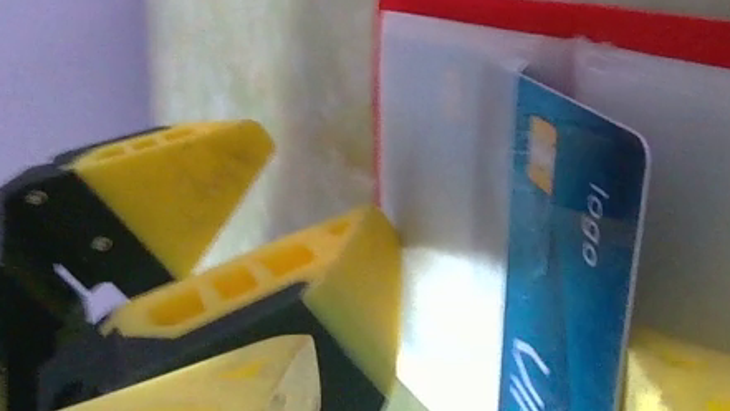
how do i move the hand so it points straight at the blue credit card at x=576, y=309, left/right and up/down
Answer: 1.8 cm right; 0.4 cm up
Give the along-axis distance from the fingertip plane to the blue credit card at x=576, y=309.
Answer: 0.7 cm
